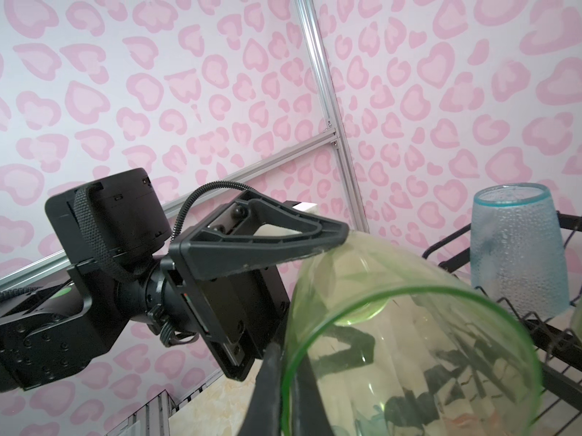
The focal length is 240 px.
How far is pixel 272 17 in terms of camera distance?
64.9 cm

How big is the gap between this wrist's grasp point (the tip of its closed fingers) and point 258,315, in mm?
94

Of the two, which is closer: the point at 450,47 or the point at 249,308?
the point at 249,308

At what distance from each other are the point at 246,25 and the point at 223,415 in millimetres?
847

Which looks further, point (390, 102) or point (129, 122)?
point (390, 102)

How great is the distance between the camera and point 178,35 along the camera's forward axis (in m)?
0.545

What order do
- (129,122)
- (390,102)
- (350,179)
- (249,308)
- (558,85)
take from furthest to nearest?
(350,179)
(390,102)
(129,122)
(558,85)
(249,308)

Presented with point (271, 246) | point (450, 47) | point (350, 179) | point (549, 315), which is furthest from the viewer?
point (350, 179)

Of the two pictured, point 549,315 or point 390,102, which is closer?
point 549,315

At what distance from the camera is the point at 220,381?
574mm

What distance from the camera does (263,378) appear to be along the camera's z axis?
0.244 ft

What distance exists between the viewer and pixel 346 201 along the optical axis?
0.848m

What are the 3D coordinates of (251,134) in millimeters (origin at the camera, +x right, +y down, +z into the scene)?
(-106, -209, 654)

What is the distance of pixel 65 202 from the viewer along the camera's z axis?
0.170 metres

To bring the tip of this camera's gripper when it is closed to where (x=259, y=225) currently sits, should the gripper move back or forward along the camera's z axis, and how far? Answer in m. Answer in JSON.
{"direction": "forward", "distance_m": 0.065}

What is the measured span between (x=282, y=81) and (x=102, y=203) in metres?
0.632

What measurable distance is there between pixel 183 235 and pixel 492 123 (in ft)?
1.923

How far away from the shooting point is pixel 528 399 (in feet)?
0.287

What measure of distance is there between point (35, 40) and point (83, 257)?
516 mm

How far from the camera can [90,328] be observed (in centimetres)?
17.3

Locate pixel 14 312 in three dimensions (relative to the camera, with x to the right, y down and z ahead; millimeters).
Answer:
(-212, 68, 180)

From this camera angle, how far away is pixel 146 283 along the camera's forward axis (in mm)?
183

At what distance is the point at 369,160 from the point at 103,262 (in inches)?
27.75

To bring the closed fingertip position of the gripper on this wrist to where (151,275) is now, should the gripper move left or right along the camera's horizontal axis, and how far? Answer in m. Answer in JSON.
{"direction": "left", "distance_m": 0.104}

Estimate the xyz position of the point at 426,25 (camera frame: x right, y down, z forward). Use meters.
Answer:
(0.269, -0.358, 0.495)

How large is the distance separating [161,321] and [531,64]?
612 millimetres

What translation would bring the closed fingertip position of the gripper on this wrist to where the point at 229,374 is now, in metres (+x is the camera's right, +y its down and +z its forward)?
(-0.039, 0.051, 0.074)
